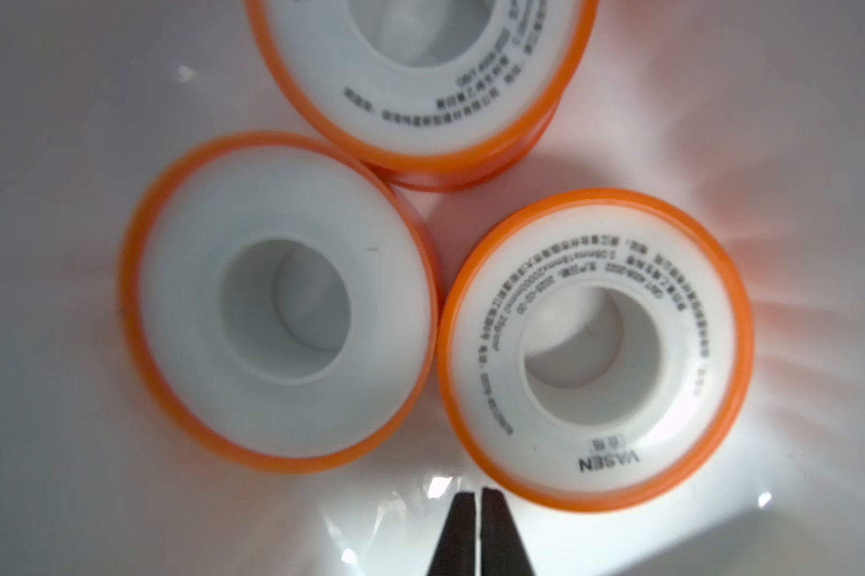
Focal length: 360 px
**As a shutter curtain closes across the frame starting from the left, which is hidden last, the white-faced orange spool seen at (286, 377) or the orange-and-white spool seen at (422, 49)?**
The orange-and-white spool.

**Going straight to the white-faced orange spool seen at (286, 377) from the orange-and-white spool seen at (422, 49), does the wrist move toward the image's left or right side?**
Left.

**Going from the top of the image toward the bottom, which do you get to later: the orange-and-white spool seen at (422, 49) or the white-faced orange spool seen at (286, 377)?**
The white-faced orange spool.

